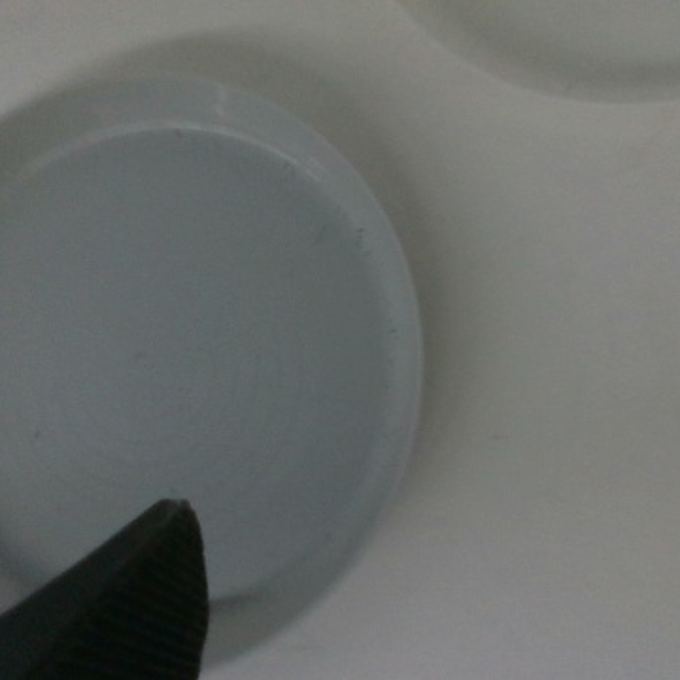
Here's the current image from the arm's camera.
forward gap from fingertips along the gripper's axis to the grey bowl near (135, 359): 15.4 centimetres
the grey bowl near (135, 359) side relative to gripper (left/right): Left
